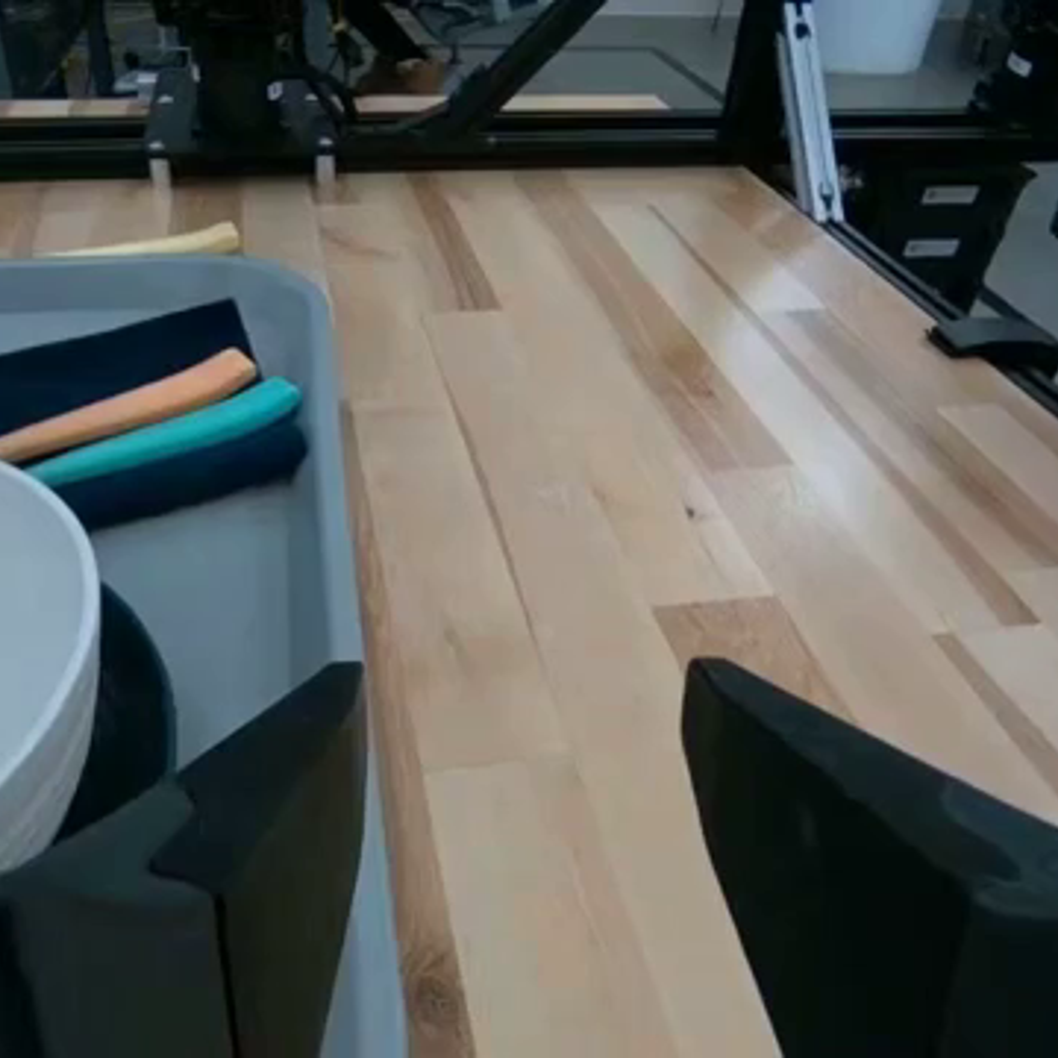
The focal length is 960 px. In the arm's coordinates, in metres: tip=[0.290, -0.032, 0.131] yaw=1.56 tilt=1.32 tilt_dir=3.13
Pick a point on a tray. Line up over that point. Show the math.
Tray: pixel (242, 595)
Spot straight below the gripper: below the picture
Offset right in the picture ≈ -0.078 m
Offset up in the picture ≈ 0.173 m
Picture right, in the arm's axes = (cos(yaw), sin(yaw)) = (cos(1.56), sin(1.56)) = (0.011, 1.000)
Picture up, in the arm's axes = (-sin(yaw), cos(yaw)) = (-1.000, 0.011)
Move = offset right × picture right + offset up × picture up = -0.078 × (0.011, 1.000) + 0.173 × (-1.000, 0.011) = (-0.174, -0.076) m
Goal = tip + move = (0.290, -0.032) + (-0.174, -0.076) = (0.116, -0.108) m
Distance to move = √((-0.174)² + (-0.076)²) = 0.190 m
Lined up before the move (within 0.02 m)? 0.190 ≥ 0.02, so no
